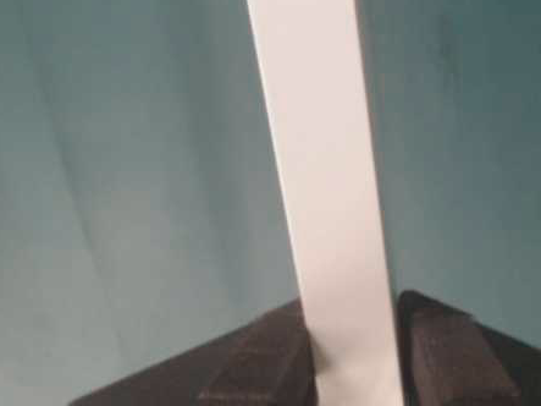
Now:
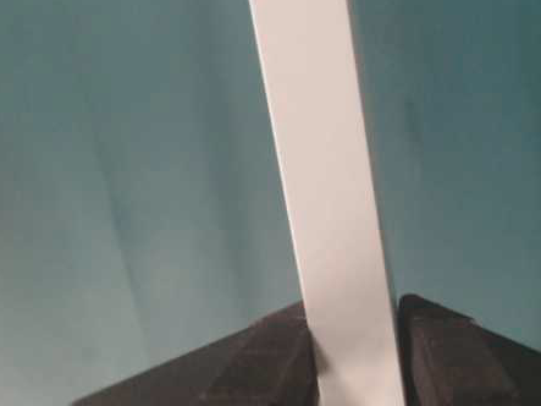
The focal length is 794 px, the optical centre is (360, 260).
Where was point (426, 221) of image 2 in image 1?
[458, 170]
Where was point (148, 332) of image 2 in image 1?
[111, 296]
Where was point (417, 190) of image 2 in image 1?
[447, 129]
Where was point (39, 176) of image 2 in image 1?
out of view
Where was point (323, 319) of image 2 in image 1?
moved
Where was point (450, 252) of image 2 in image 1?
[486, 208]
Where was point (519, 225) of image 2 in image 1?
out of view
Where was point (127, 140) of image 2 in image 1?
[74, 57]
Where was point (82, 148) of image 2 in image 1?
[16, 68]
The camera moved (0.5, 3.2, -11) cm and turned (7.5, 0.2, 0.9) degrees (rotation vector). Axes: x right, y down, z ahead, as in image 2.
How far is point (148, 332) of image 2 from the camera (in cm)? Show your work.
In image 1: (111, 296)
Lens distortion: small
Corrected for the turn = (111, 296) rotated by (-7.5, -0.2, -0.9) degrees = (106, 405)
Disparity in y = 405 - 332 = 73 px
Pixels from centre = 405 - 260 = 145 px
Depth = (focal length * move down - pixels from centre * move ahead) / disparity = (794 * 3.2 - 145 * (-11)) / 73 = (2540.8 - (-1595)) / 73 = 4135.8 / 73 = 56.7 cm
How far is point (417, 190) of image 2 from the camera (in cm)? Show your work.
In image 1: (447, 129)
Lens distortion: small
Corrected for the turn = (447, 129) rotated by (-7.5, -0.2, -0.9) degrees = (442, 233)
Disparity in y = 233 - 190 = 43 px
Pixels from centre = 233 - 260 = -27 px
Depth = (focal length * move down - pixels from centre * move ahead) / disparity = (794 * 3.2 - (-27) * (-11)) / 43 = (2540.8 - 297) / 43 = 2243.8 / 43 = 52.2 cm
